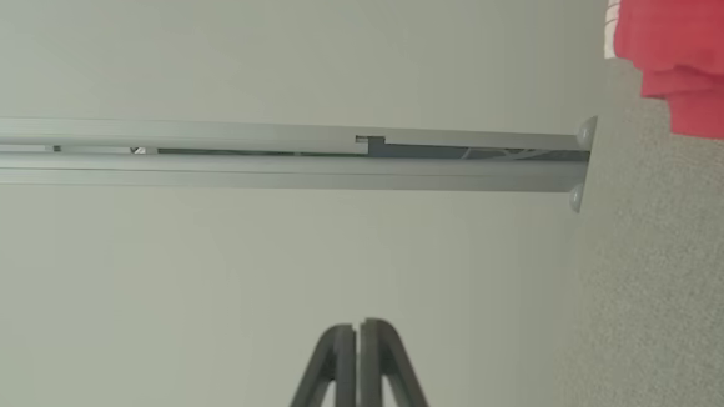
The spot at (x=332, y=181) closer than 40 cm to the lens? nope
Checking: how far is the spot at (x=214, y=219) from my camera right now? 74.6 cm
How much distance separates the camera from the spot at (x=669, y=224)? 28.5 cm
